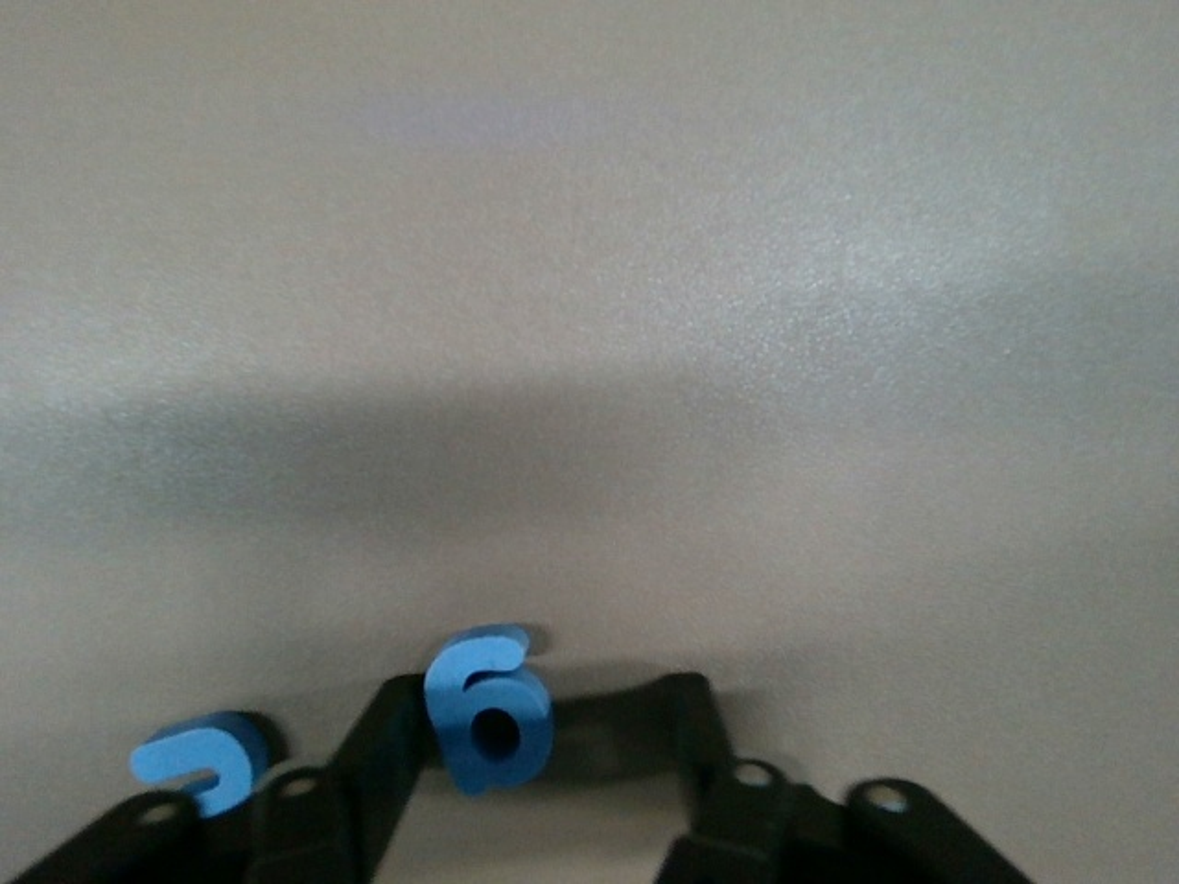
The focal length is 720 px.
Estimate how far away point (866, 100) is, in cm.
14.2
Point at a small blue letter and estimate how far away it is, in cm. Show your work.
Pixel: (489, 708)
Endpoints: (463, 632), (516, 785)
Span in pixels = √((516 - 463)² + (785 - 632)²) = 162 px
Real span ≈ 3.3 cm
Distance from the camera = focal length × real span / span in pixels = 720 × 3.3 / 162 = 14.7 cm
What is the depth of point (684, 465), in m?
0.148
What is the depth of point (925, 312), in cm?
14.5
